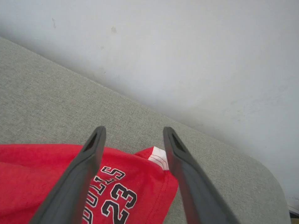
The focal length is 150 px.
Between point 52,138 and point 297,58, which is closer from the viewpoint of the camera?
point 52,138

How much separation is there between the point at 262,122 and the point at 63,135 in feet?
1.168

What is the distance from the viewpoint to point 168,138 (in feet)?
0.317

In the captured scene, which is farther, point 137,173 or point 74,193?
point 137,173

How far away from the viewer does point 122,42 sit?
265 millimetres

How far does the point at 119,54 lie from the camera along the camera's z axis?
288mm

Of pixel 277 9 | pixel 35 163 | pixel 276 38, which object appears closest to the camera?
pixel 35 163

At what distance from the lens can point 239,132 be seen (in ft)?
1.188

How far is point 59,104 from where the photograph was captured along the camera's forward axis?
209mm

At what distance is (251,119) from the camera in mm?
323

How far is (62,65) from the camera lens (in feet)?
1.151

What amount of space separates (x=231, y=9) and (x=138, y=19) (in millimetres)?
121

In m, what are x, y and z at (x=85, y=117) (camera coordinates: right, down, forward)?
(-0.093, 0.008, 0.215)

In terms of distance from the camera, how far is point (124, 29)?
0.246 meters

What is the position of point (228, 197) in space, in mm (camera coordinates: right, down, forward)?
(120, 132, 244)

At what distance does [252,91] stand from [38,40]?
436 millimetres

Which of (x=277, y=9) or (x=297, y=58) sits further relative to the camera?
(x=297, y=58)

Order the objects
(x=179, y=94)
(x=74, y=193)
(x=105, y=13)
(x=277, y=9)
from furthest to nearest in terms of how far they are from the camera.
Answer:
1. (x=179, y=94)
2. (x=105, y=13)
3. (x=277, y=9)
4. (x=74, y=193)

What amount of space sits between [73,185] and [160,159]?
15.2cm

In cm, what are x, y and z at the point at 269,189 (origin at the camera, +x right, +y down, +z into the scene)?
(23.1, 15.0, 31.2)

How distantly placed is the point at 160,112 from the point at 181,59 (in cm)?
15.3

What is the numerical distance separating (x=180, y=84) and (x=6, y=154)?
278 millimetres

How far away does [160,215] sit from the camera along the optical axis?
0.180m
